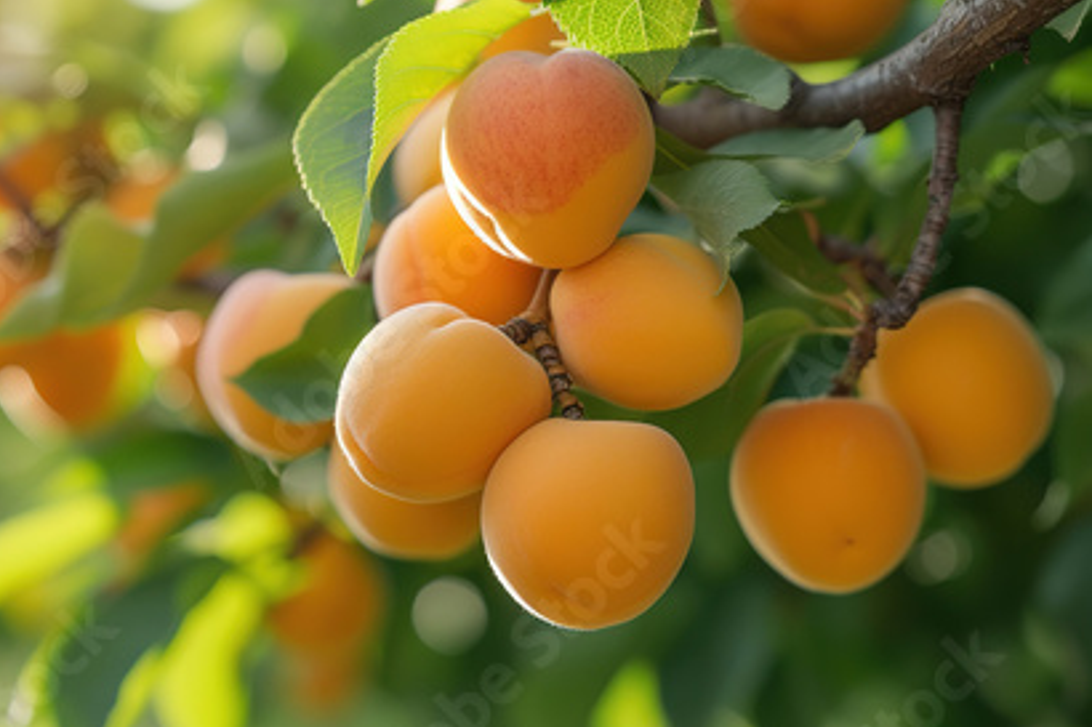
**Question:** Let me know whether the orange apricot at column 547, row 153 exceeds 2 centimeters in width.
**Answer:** yes

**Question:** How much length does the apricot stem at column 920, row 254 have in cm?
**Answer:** roughly 7.4 centimeters

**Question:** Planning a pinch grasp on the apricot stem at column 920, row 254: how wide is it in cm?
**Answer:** roughly 0.6 centimeters

